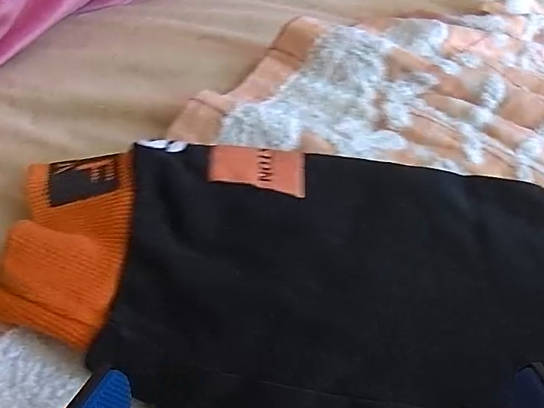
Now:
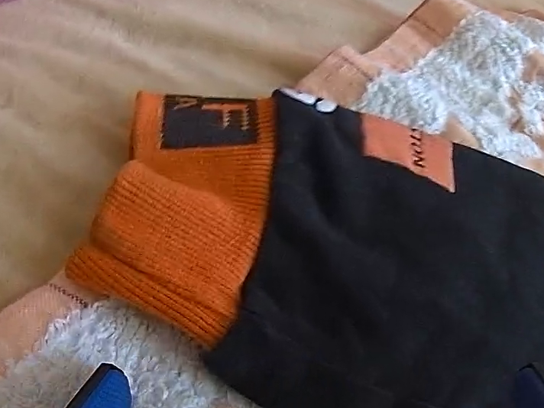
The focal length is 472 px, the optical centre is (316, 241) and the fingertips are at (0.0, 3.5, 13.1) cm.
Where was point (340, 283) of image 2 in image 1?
[187, 290]
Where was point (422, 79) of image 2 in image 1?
[283, 103]
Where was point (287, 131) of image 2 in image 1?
[142, 174]
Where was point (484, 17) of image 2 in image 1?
[338, 31]
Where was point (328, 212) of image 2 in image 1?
[178, 234]
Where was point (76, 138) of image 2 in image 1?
out of view
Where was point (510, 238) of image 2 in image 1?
[359, 228]
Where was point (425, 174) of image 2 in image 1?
[271, 187]
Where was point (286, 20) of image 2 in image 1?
[162, 76]
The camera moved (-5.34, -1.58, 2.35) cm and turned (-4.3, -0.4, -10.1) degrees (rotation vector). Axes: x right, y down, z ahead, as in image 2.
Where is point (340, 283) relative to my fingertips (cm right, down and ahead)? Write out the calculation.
Same point in image 1: (187, 290)
Lens distortion: small
With the camera's turn undone = (187, 290) rotated by (4.3, 0.4, 10.1) degrees = (187, 232)
Shift in x = 187 - 340 = -153 px
Pixels from centre = 187 - 316 = -129 px
Depth = (focal length * move right - pixels from centre * move ahead) / shift = (472 * (-5.34) - (-129) * 2.35) / (-153) = (-2520.48 - (-303.15)) / (-153) = -2217.33 / (-153) = 14.5 cm
Right of the camera = (x - centre x) * depth / focal length = (340 - 316) * 14.5 / 472 = 0.7 cm
Down from the camera = (y - centre y) * depth / focal length = (283 - 241) * 14.5 / 472 = 1.3 cm
From the fingertips = (right, down, depth) - fingertips = (0.7, 1.3, 14.5) - (0.0, 3.5, 13.1) = (0.7, -2.2, 1.4) cm
If I closed now, would that point be between the fingertips? no
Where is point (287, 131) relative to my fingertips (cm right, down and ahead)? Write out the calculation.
Same point in image 1: (142, 174)
Lens distortion: too large to triangulate
Depth by eye ~ 15.8 cm
Right of the camera = (x - centre x) * depth / focal length = (287 - 316) * 15.8 / 472 = -1.0 cm
Down from the camera = (y - centre y) * depth / focal length = (131 - 241) * 15.8 / 472 = -3.7 cm
From the fingertips = (right, down, depth) - fingertips = (-1.0, -3.7, 15.8) - (0.0, 3.5, 13.1) = (-1.0, -7.2, 2.7) cm
If I closed now, would that point be between the fingertips? no
